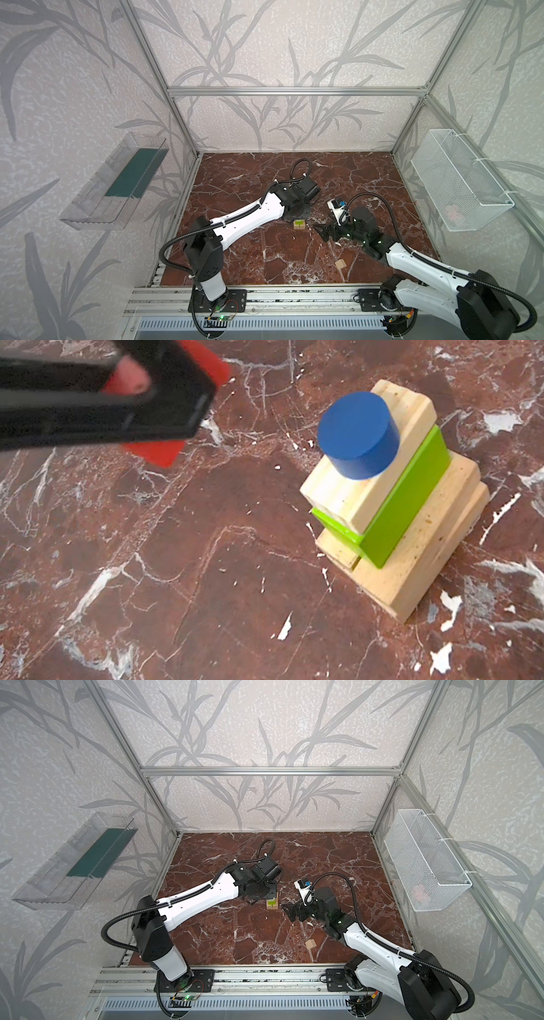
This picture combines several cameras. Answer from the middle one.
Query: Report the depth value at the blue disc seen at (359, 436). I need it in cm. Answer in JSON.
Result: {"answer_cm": 17.3}
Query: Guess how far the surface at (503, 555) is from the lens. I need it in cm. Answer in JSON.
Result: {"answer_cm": 21.1}
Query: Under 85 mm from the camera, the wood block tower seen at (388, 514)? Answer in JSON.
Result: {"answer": false}
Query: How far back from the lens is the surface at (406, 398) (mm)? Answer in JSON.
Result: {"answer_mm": 188}
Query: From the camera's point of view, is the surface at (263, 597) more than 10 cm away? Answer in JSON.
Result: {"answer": true}
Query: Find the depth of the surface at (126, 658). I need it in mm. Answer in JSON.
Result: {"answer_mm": 301}
